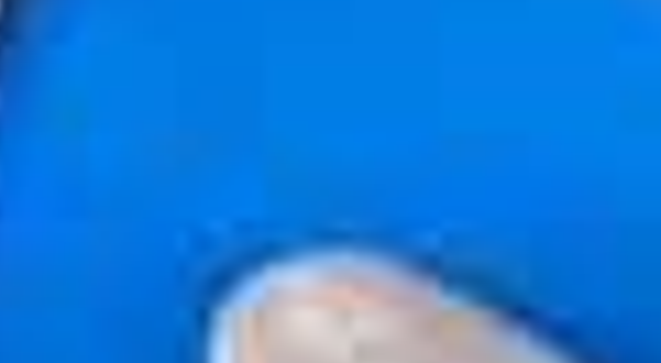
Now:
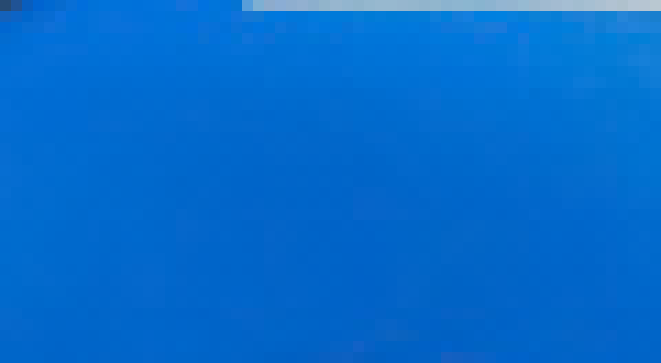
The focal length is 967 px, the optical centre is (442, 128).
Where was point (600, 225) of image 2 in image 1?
[645, 88]
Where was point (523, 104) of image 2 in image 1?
[589, 6]
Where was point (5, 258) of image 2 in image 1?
[158, 82]
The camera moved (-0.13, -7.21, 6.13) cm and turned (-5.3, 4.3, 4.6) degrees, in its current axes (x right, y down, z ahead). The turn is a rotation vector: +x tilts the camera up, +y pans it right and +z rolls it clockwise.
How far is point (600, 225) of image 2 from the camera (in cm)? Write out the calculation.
In image 1: (645, 88)
Lens distortion: small
Corrected for the turn = (645, 88) rotated by (5.3, -4.3, -4.6) degrees = (564, -14)
Shift in y = -14 - 225 = -239 px
Pixels from centre = -14 - 128 = -142 px
Depth = (focal length * move down - pixels from centre * move ahead) / shift = (967 * (-7.21) - (-142) * 6.13) / (-239) = (-6972.07 - (-870.46)) / (-239) = -6101.61 / (-239) = 25.5 cm
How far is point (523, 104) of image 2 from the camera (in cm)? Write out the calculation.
In image 1: (589, 6)
Lens distortion: small
Corrected for the turn = (589, 6) rotated by (5.3, -4.3, -4.6) degrees = (503, -93)
Shift in y = -93 - 104 = -197 px
Pixels from centre = -93 - 128 = -221 px
Depth = (focal length * move down - pixels from centre * move ahead) / shift = (967 * (-7.21) - (-221) * 6.13) / (-197) = (-6972.07 - (-1354.73)) / (-197) = -5617.34 / (-197) = 28.5 cm
